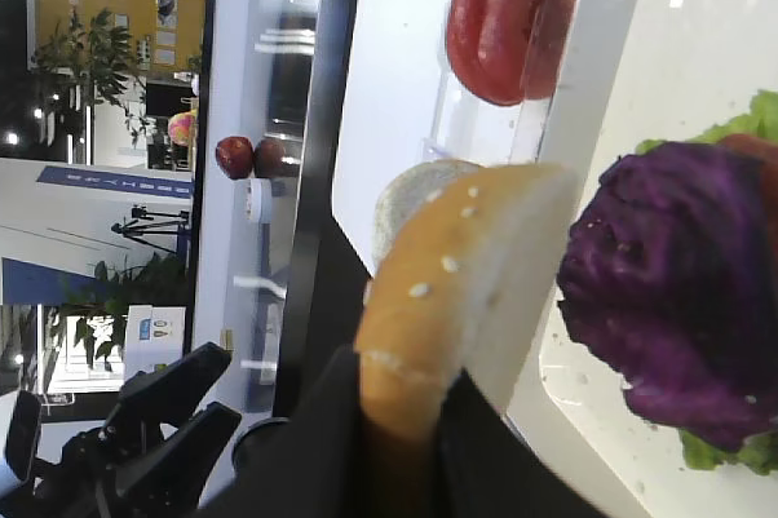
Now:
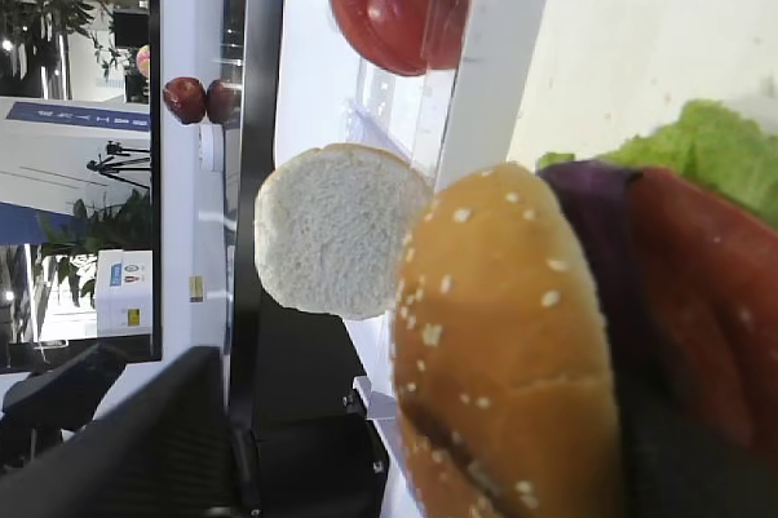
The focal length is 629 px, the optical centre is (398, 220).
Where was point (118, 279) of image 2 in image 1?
[147, 333]
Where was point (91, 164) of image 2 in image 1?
[115, 227]
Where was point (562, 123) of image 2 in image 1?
[642, 133]
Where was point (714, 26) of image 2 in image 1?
[766, 51]
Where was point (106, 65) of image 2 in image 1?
[135, 132]
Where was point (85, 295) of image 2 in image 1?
[100, 357]
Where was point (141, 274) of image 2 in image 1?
[169, 329]
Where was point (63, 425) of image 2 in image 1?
[167, 419]
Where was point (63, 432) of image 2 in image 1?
[164, 425]
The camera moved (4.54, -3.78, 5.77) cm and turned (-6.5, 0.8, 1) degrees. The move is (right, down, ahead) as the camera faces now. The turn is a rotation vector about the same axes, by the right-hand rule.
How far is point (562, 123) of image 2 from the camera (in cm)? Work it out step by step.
In image 1: (642, 133)
Lens distortion: small
Corrected for the turn = (642, 133) rotated by (6.5, -0.8, -1) degrees = (635, 55)
Disparity in x = 635 - 562 = 73 px
Pixels from centre = 635 - 398 = 237 px
Depth = (focal length * move right - pixels from centre * move ahead) / disparity = (629 * 4.54 - 237 * 5.77) / 73 = (2855.66 - 1367.49) / 73 = 1488.17 / 73 = 20.4 cm
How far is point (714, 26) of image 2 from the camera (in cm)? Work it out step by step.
In image 1: (766, 51)
Lens distortion: small
Corrected for the turn = (766, 51) rotated by (6.5, -0.8, -1) degrees = (764, -33)
Disparity in y = -33 - 26 = -59 px
Pixels from centre = -33 - 220 = -253 px
Depth = (focal length * move down - pixels from centre * move ahead) / disparity = (629 * (-3.78) - (-253) * 5.77) / (-59) = (-2377.62 - (-1459.81)) / (-59) = -917.81 / (-59) = 15.6 cm
